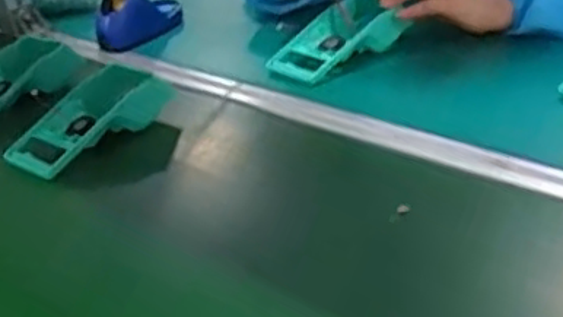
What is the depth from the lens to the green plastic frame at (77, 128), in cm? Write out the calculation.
Edges: (18, 169), (157, 77)
Physical size across the line of sight ~ 17.8 cm
Size in the image = sqrt((157 - 18)**2 + (169 - 77)**2) = 167 px
Focal length ~ 810 px
Distance from the camera = focal length * physical size / size in the image = 810 * 17.8 / 167 = 86.3 cm
